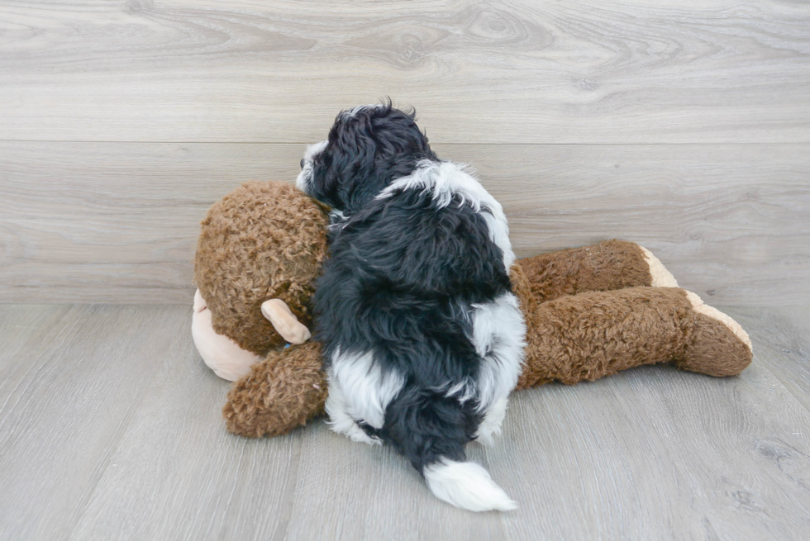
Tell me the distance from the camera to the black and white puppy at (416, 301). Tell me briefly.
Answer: Estimated at 63.8 centimeters.
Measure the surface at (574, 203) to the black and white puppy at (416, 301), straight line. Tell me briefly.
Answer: Somewhere around 33.6 centimeters.
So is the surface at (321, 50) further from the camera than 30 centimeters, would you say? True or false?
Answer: True
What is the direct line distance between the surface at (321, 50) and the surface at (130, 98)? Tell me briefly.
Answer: 22.6 centimeters or so.
